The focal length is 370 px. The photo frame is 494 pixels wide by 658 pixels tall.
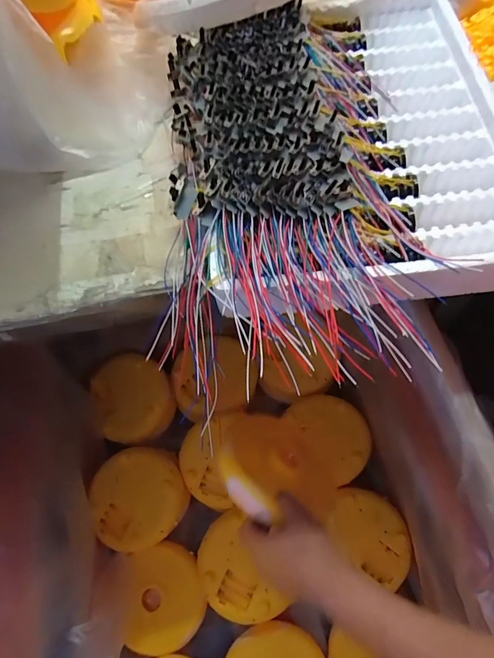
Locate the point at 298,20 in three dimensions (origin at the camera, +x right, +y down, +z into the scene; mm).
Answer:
(54, -285, 398)

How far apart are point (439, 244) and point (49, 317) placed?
313mm

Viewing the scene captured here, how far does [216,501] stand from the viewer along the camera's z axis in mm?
662

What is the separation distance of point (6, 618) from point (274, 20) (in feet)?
2.143

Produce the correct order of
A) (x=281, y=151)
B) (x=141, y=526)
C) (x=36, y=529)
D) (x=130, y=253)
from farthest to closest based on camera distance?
1. (x=141, y=526)
2. (x=36, y=529)
3. (x=130, y=253)
4. (x=281, y=151)

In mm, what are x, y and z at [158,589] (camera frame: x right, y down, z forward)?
(-159, 480, 609)

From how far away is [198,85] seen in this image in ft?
1.155

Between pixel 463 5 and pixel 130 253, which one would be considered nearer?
pixel 130 253

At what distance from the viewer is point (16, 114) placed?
36.5cm

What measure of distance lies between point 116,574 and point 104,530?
0.082 metres

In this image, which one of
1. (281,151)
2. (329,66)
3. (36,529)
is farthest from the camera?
(36,529)

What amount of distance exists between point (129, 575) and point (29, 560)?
0.944 ft

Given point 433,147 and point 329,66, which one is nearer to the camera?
point 433,147

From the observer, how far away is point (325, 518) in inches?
23.60

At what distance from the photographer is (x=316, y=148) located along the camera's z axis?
30.5cm

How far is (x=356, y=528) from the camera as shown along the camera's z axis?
58.8 centimetres

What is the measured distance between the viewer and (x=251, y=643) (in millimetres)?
567

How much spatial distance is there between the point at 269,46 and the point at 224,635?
83.5 cm

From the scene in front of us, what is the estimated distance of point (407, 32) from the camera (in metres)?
0.408

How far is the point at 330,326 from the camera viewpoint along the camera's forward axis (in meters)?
0.233

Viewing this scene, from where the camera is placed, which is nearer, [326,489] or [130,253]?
[130,253]

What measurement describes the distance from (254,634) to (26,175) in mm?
750

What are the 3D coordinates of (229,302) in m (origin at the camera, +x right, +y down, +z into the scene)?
(-0.010, -0.013, 0.247)
